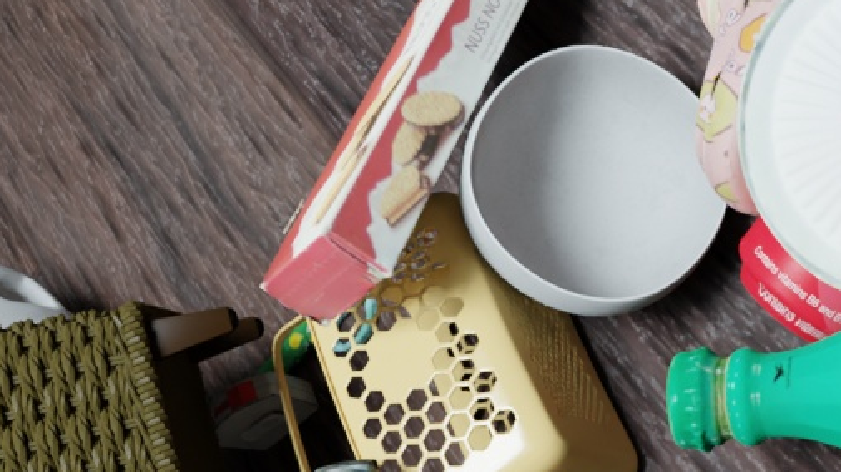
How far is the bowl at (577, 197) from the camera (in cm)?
76.9
